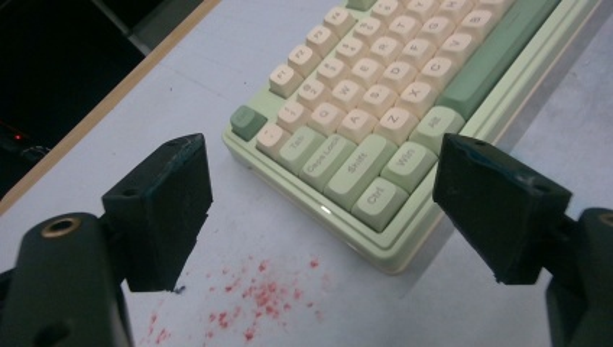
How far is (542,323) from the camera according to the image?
0.394 feet

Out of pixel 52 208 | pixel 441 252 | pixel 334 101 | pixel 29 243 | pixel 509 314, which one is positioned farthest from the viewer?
pixel 52 208

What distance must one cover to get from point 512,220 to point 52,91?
1.80m

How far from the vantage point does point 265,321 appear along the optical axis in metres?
0.17

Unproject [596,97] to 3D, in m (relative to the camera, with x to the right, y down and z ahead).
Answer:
(0.143, -0.038, 0.154)

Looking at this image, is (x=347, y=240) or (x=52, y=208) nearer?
(x=347, y=240)

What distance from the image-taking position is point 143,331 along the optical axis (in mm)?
192

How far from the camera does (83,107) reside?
1.48m

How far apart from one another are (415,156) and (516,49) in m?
0.08

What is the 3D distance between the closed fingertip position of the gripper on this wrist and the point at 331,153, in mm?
58

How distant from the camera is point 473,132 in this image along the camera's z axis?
0.488ft

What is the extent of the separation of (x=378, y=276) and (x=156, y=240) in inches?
4.43

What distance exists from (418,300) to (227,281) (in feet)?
0.35

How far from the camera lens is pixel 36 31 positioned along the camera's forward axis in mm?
1248

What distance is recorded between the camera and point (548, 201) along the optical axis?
6.8 cm

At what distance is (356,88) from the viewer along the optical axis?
18.1cm

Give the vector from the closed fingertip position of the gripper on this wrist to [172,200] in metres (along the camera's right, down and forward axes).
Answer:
(-0.039, 0.011, -0.027)

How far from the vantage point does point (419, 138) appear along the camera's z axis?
15.2 centimetres

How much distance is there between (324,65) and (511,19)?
102 millimetres

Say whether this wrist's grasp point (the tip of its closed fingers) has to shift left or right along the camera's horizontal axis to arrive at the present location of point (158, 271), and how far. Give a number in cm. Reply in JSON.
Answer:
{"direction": "left", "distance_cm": 4.0}

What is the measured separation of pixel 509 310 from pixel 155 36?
1720mm

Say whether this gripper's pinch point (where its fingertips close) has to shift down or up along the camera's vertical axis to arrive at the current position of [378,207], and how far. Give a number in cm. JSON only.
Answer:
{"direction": "down", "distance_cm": 2.0}

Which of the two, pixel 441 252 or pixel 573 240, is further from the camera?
pixel 441 252

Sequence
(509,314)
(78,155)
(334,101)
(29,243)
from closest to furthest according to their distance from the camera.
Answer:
(29,243)
(509,314)
(334,101)
(78,155)

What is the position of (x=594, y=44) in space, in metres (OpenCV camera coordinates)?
(0.155, -0.070, 0.168)

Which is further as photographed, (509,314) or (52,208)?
(52,208)

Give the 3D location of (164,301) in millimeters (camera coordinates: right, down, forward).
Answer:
(-91, 81, 198)
